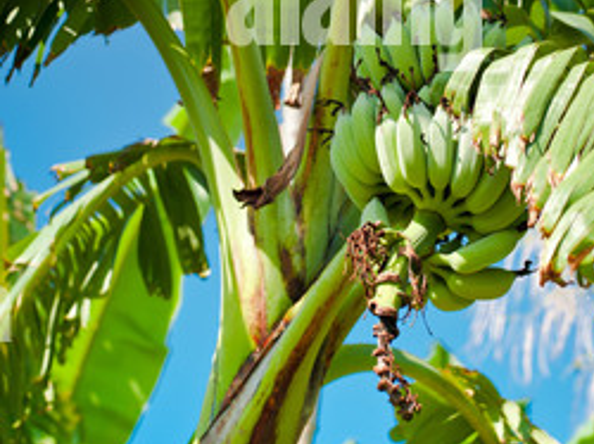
So how far away from us is the banana plant trunk seen at <264, 421> in this picture (feet)? Digits only. 9.3
Camera-to-green banana seen at <478, 252> range (feet)? Digits only. 8.9
